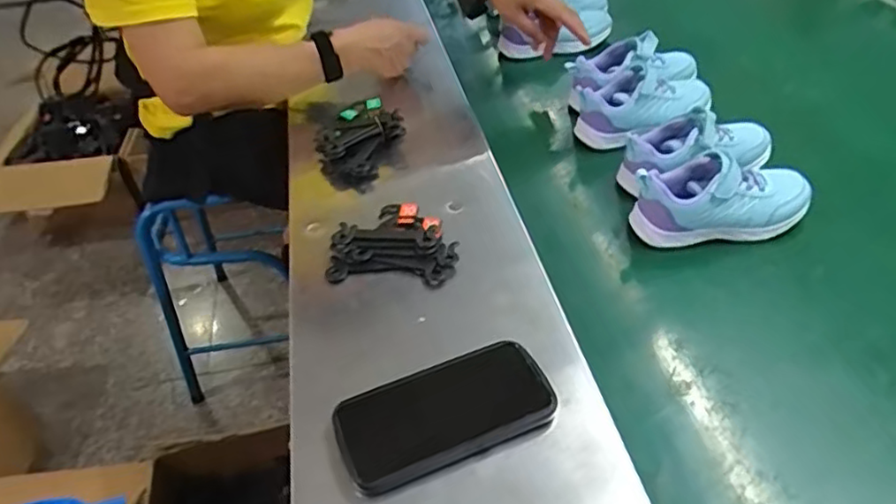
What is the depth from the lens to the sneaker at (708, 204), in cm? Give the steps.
Opposite edges: (630, 212), (811, 198)
True size across the line of sight ≈ 18.4 cm
Apparent size = √((811 - 630)² + (212 - 198)²) = 182 px
Focal length ≈ 640 px
Distance from the camera = focal length × true size / apparent size = 640 × 18.4 / 182 = 64.7 cm
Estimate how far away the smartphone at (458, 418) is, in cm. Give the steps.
Opposite edges: (342, 456), (545, 374)
True size across the line of sight ≈ 16.9 cm
Apparent size = √((545 - 342)² + (456 - 374)²) = 219 px
Distance from the camera = focal length × true size / apparent size = 640 × 16.9 / 219 = 49.4 cm
